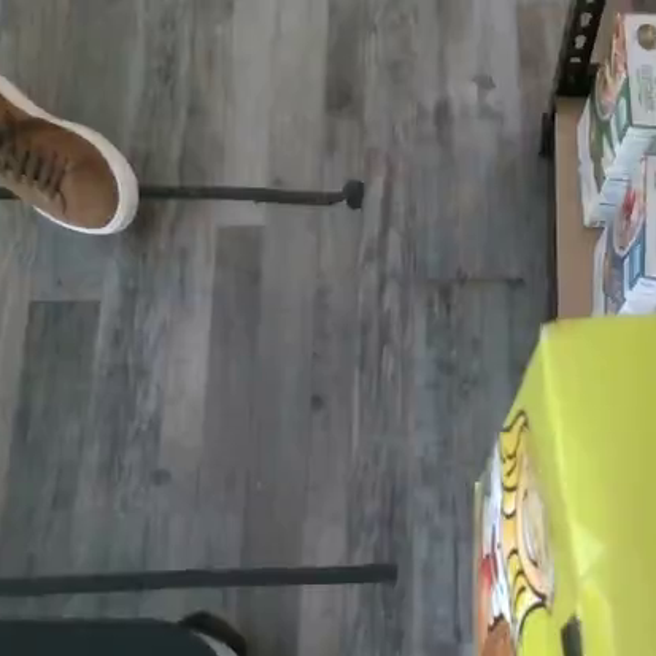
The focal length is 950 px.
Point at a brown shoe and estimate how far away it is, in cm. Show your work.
Pixel: (43, 151)
Edge pixels: (7, 190), (51, 114)
Size in pixels = sqrt((51 - 7)^2 + (190 - 114)^2) = 88 px
Real size ≈ 9.9 cm
Distance from the camera = focal length * real size / size in pixels = 950 * 9.9 / 88 = 106.9 cm
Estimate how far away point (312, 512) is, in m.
1.052
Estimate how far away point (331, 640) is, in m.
1.009
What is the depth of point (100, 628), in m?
0.684
